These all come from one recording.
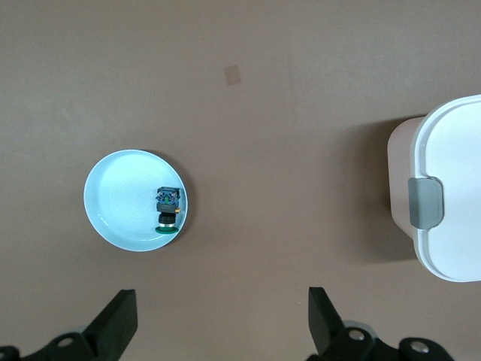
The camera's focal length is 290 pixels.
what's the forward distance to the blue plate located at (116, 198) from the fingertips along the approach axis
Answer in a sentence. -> The approach-axis offset between the TCP and the blue plate located at (116, 198) is 0.368 m.
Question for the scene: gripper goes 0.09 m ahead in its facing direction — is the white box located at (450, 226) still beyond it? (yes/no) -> yes
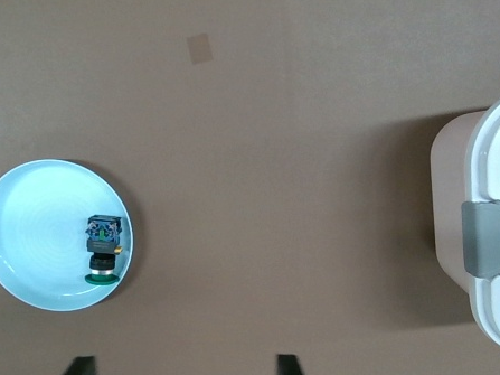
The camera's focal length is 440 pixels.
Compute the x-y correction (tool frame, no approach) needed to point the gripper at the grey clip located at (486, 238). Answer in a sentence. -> To face the grey clip located at (486, 238) head-on, the hand should translate 0.236 m to the right and 0.021 m up.
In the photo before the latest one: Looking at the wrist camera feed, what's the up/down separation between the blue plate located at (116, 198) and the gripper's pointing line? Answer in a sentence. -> Aligning the fingers with the blue plate located at (116, 198), as seen in the wrist camera, takes a vertical move of 0.002 m up.
